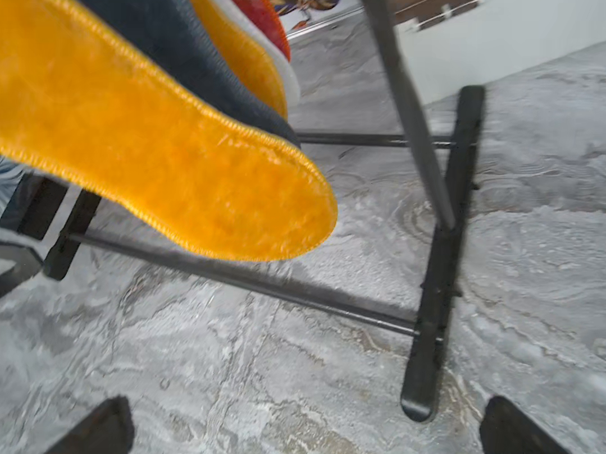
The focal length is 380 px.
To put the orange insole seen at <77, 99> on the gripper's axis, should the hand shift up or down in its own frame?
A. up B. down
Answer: A. up
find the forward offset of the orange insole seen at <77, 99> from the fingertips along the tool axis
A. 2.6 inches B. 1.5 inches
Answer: A. 2.6 inches
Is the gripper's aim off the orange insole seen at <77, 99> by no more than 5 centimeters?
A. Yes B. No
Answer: B. No
